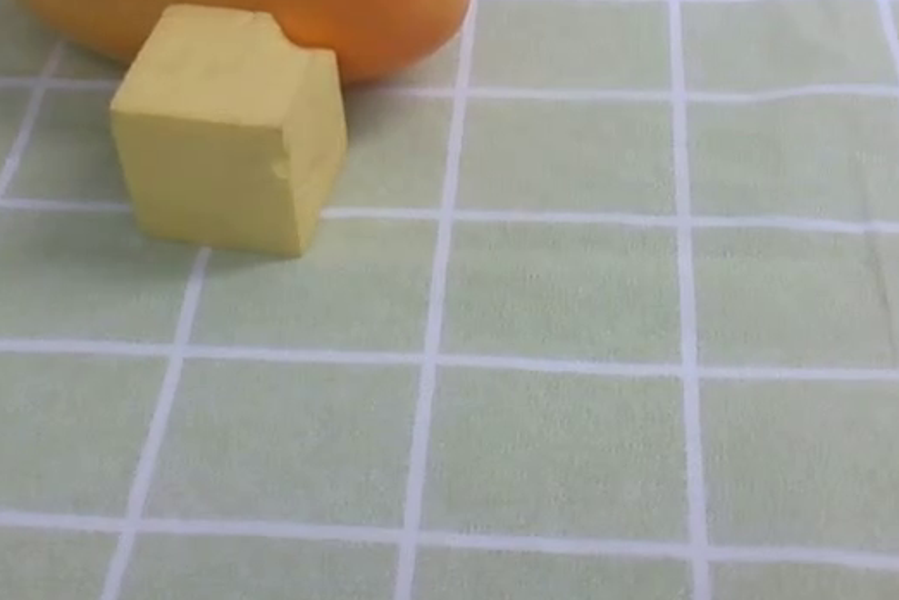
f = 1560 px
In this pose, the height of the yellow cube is 3 cm.
